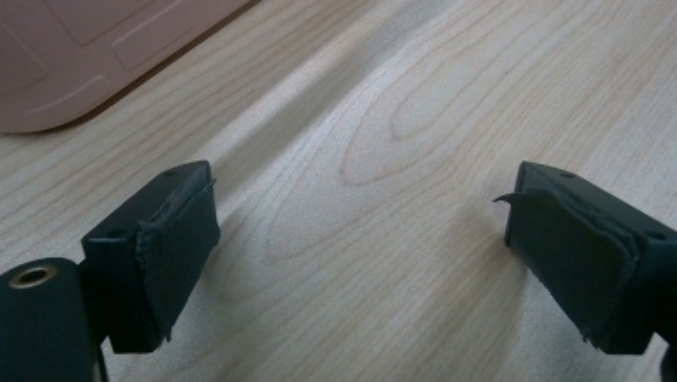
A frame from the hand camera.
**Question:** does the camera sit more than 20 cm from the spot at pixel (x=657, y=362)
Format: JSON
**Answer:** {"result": false}

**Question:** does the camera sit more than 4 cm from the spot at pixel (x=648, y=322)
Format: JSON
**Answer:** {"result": true}

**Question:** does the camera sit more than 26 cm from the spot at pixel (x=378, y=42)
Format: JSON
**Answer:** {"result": false}

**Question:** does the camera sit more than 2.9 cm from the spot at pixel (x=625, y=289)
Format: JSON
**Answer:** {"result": true}

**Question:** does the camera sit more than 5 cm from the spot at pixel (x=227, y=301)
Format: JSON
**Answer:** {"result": true}

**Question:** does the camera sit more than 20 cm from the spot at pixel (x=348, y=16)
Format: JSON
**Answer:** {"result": false}

